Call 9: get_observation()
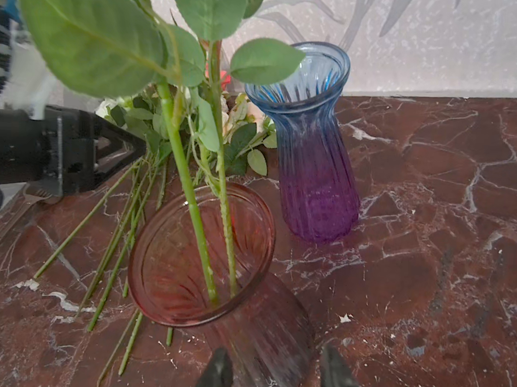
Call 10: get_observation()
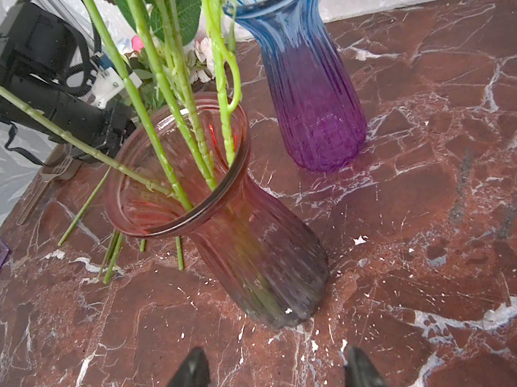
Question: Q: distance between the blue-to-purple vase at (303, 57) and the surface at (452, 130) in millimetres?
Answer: 207 millimetres.

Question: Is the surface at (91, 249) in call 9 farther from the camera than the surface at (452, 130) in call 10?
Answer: Yes.

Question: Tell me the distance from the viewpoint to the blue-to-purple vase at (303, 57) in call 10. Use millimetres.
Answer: 293 millimetres.

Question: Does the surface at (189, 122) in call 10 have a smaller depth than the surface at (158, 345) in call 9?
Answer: Yes.

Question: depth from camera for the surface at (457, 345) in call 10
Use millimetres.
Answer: 268 millimetres.

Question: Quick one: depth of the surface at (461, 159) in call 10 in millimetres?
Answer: 344 millimetres.

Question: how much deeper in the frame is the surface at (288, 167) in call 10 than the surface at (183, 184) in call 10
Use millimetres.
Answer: 211 millimetres.

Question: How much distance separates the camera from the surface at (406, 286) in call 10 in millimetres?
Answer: 306 millimetres.

